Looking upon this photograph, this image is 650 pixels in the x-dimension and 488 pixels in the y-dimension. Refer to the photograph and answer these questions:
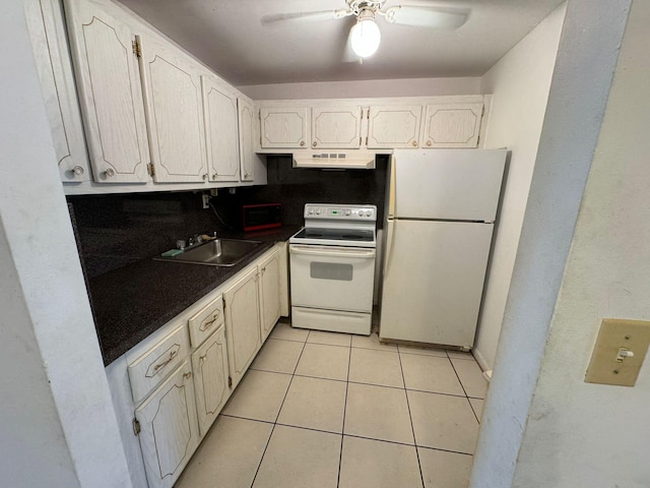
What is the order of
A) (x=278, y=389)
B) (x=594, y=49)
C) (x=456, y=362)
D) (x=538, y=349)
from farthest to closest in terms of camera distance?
(x=456, y=362) > (x=278, y=389) > (x=538, y=349) > (x=594, y=49)

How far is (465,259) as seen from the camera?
2.04 meters

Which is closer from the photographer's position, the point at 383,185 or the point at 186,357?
the point at 186,357

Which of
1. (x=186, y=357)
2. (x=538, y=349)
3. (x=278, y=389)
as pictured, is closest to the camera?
(x=538, y=349)

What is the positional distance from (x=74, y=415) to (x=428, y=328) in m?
2.21

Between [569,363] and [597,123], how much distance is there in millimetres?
379

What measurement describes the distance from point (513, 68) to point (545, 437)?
2.26 m

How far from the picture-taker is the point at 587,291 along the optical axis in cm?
41

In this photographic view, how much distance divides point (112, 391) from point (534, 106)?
8.06 ft

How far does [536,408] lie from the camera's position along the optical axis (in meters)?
0.46

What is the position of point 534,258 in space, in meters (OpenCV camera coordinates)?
(0.38, 0.03, 0.48)

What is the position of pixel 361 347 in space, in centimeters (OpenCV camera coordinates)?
(32, 91, 229)

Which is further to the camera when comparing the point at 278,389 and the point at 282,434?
the point at 278,389

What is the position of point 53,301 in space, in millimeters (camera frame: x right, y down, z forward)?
(-503, 106, 482)

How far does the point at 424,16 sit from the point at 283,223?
2.09m

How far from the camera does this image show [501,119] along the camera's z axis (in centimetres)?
197

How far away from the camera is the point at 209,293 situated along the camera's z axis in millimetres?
1344

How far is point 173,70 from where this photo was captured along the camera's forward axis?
1387mm

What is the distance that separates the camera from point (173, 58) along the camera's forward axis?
1.38 meters

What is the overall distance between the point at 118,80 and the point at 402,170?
1696mm

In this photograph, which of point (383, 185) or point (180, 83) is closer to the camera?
point (180, 83)

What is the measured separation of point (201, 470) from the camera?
131 centimetres

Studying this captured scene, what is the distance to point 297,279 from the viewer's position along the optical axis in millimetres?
2391
